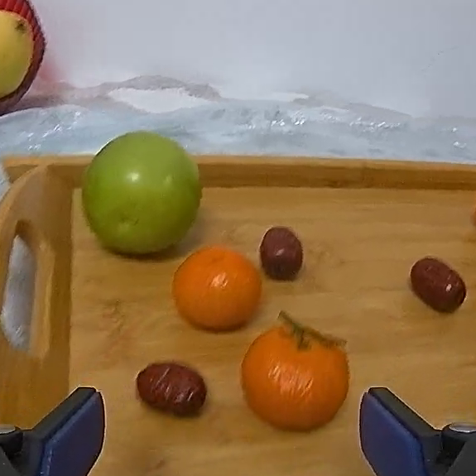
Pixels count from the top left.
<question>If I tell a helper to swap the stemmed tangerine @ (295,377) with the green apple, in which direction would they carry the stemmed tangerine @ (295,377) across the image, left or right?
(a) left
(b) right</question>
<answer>(a)</answer>
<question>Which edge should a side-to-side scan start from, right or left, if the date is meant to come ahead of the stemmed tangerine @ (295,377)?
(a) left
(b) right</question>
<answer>(a)</answer>
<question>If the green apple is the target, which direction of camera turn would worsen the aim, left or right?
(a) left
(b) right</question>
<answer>(b)</answer>
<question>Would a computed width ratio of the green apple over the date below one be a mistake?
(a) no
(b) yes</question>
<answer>(b)</answer>
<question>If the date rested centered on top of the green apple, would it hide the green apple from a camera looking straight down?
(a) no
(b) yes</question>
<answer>(a)</answer>
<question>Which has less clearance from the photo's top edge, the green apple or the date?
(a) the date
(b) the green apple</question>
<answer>(b)</answer>
